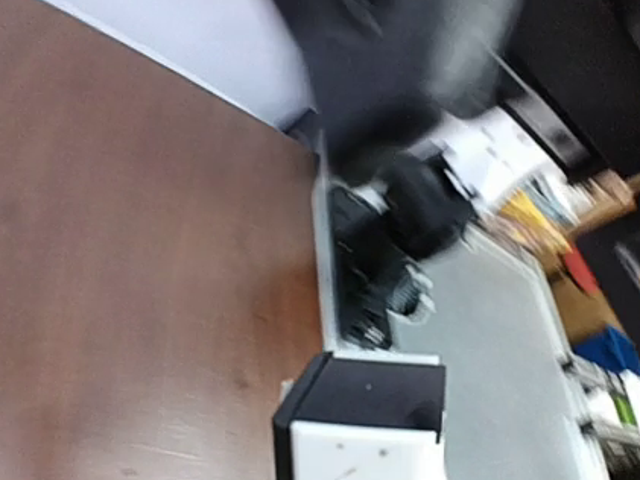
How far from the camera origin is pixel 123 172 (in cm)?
39.1

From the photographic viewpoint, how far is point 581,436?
678 mm

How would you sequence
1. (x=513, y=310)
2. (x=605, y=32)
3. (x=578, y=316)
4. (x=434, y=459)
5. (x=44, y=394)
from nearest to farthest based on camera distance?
1. (x=434, y=459)
2. (x=605, y=32)
3. (x=44, y=394)
4. (x=513, y=310)
5. (x=578, y=316)

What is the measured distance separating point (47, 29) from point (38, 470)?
14.96 inches

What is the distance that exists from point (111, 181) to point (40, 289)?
11.6cm

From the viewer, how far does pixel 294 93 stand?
0.61 metres

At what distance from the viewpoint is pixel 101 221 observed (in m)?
0.35

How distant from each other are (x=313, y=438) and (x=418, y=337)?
0.49m

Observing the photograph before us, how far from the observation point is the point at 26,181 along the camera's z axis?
0.32 meters

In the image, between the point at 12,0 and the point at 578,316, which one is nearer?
the point at 12,0

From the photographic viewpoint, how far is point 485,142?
420 millimetres

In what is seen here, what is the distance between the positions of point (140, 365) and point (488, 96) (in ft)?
0.90

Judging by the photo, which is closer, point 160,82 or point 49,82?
point 49,82

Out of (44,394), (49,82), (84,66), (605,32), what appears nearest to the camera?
(605,32)

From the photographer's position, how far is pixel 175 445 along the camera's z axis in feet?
0.97

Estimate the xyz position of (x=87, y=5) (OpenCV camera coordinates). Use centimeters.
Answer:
(-25.8, -25.6, 48.4)

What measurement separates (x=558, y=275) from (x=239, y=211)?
2.57 metres

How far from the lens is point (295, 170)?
55.5 centimetres

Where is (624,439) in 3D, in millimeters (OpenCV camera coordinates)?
(532, 354, 743)

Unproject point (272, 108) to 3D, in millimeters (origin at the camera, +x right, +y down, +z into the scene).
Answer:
(-60, -163, 621)

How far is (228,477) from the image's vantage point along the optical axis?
30.7 centimetres

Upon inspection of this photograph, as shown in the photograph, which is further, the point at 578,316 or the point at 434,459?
the point at 578,316
